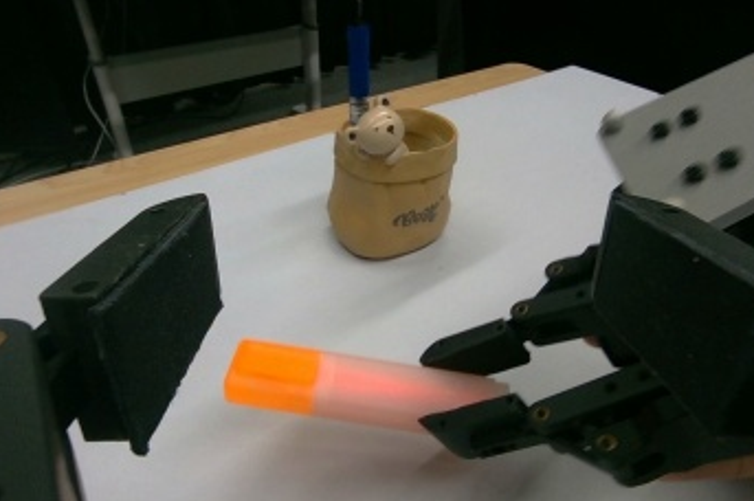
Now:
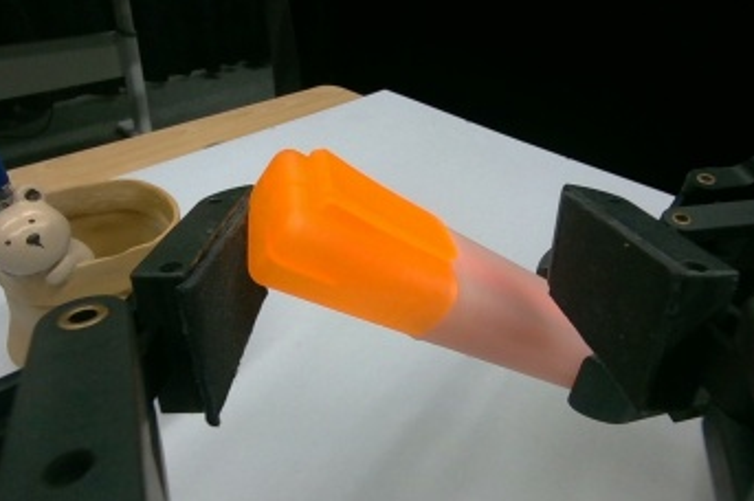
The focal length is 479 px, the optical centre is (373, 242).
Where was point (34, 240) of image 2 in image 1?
[390, 129]
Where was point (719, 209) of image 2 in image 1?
moved
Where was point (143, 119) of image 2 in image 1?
[316, 102]
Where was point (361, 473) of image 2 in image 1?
hidden
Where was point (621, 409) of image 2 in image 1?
on the gripper
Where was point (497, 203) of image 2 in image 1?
hidden
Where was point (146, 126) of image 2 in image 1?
[317, 107]
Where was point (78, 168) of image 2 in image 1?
[323, 120]
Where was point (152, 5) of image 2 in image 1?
[328, 2]
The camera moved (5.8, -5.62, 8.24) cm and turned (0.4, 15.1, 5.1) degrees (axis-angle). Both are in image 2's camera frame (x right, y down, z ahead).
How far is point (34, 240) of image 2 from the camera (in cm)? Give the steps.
Match in image 1: (390, 129)
Lens distortion: small
Without the rotation = (390, 129) rotated by (-0.4, -15.1, -5.1) degrees = (252, 134)
Disparity in x = 252 − 34 = 218 px
Pixels from centre = 252 − 373 = -121 px
Depth = (focal length × move right − pixels from centre × move ahead) / disparity = (479 × 5.8 − (-121) × 8.24) / 218 = (2778.2 − (-997.04)) / 218 = 3775.24 / 218 = 17.3 cm
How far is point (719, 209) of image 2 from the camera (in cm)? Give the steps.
Match in image 1: it moved, so can't triangulate
Estimated depth ≈ 13.9 cm
